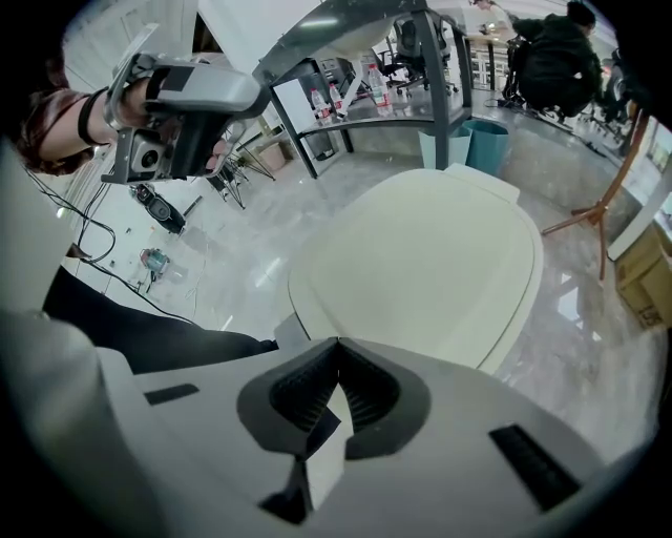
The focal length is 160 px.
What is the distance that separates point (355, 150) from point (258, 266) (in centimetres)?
126.6

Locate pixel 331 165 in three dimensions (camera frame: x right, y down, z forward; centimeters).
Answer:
(-6.7, -84.3, 124.9)

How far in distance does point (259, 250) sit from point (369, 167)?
94.3 centimetres

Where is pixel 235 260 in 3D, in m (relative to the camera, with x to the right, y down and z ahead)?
(-0.728, -0.019, 1.005)

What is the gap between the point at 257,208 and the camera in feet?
4.298

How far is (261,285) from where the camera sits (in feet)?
2.571

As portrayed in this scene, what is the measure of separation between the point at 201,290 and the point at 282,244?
821mm

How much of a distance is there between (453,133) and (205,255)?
1.956 meters

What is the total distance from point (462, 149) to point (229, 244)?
5.263 feet

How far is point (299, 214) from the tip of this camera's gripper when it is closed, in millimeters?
990

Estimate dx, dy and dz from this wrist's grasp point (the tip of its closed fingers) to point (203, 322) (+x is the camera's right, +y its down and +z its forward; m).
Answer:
(-0.875, 0.332, 0.704)

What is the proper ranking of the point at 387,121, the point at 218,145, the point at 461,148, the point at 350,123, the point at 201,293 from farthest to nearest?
the point at 201,293 → the point at 350,123 → the point at 387,121 → the point at 461,148 → the point at 218,145

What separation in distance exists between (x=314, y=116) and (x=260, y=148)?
125.8 centimetres

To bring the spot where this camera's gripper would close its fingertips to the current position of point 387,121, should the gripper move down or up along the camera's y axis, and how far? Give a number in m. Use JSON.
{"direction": "up", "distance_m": 0.645}

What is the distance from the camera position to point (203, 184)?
291.7cm

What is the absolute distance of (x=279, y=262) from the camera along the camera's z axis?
0.827 metres

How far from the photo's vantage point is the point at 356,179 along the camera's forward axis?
39.31 inches

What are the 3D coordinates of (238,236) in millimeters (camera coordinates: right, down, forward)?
(-815, -211, 1161)

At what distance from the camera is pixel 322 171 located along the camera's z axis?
1229mm

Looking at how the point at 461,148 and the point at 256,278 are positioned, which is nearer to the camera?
the point at 461,148

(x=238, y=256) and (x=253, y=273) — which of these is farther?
(x=238, y=256)

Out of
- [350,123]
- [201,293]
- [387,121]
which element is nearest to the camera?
[387,121]

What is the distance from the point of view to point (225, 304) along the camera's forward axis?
0.814m

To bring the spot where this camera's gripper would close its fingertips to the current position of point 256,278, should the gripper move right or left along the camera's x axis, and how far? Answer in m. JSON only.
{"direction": "left", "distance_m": 0.451}

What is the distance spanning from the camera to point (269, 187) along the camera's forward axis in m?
1.483

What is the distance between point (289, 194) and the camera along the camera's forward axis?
1.206 metres
